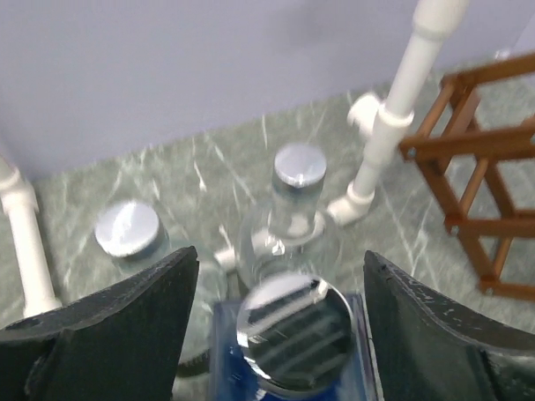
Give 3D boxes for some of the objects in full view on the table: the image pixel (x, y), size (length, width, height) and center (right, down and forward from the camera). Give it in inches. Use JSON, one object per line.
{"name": "clear glass bottle", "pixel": [287, 232], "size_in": [3.5, 2.0, 9.3], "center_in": [0.7, 1.9, 12.9]}

